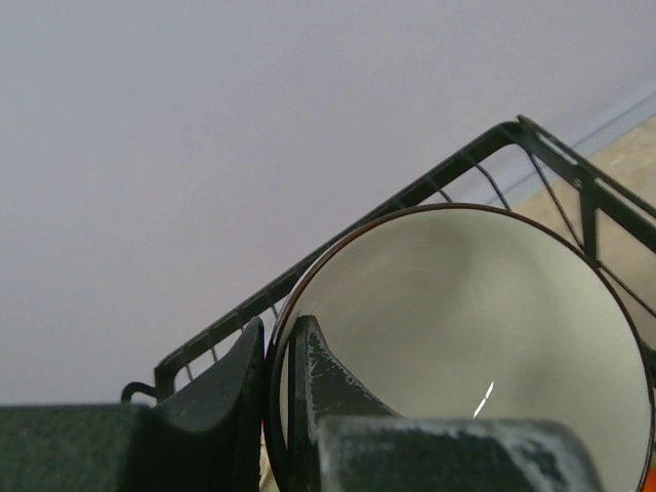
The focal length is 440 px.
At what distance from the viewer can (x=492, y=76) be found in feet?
1.363

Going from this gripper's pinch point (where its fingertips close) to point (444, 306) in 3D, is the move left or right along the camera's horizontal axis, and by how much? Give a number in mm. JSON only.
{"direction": "right", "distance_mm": 53}

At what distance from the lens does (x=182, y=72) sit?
32.0 centimetres

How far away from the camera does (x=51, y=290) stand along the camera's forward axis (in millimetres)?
413

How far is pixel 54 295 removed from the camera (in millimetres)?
418

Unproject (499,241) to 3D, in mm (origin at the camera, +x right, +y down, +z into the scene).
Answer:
(53, -1, 138)

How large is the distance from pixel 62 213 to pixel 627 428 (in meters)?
0.399

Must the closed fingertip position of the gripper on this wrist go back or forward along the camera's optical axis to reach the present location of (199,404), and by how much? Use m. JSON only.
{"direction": "back", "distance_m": 0.071}

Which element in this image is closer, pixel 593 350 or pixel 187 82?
pixel 593 350

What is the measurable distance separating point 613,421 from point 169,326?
0.457 metres

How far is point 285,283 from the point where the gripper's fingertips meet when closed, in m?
0.117

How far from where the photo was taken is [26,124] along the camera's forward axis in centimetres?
30.8

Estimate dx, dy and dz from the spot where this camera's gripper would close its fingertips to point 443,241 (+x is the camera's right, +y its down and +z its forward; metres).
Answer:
(0.050, -0.028, -0.007)

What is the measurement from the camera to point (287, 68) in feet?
1.132

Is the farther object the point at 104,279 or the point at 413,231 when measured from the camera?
the point at 104,279

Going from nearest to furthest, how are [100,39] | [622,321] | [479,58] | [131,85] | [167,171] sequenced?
[622,321] < [100,39] < [131,85] < [167,171] < [479,58]

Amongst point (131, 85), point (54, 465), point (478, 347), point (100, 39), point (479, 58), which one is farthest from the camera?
point (479, 58)

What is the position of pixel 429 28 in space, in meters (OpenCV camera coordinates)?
(0.083, -0.177, 0.362)

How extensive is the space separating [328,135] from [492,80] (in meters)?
0.165

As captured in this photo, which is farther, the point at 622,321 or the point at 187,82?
the point at 187,82

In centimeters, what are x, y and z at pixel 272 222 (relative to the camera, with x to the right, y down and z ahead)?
(-5.7, -2.3, 44.7)

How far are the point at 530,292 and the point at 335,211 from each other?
33.2 cm

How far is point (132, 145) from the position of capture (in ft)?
1.129

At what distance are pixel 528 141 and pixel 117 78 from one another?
0.897 feet

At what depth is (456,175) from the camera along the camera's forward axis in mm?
249

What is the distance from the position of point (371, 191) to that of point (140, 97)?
0.784 ft

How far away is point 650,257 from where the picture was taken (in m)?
0.404
